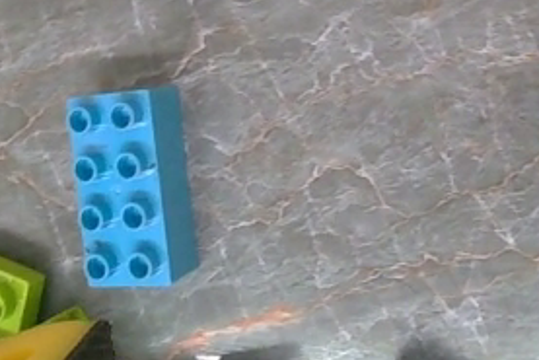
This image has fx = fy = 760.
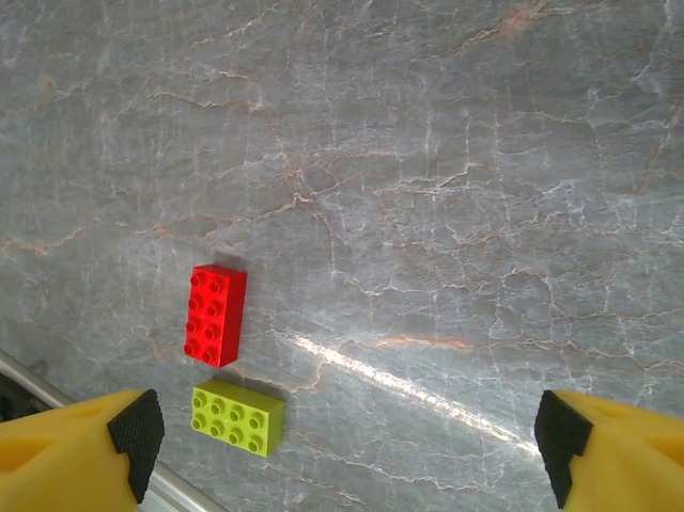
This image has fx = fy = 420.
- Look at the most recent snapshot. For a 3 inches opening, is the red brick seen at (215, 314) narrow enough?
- Yes.
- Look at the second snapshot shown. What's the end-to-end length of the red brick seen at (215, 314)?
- 2.6 inches end to end.
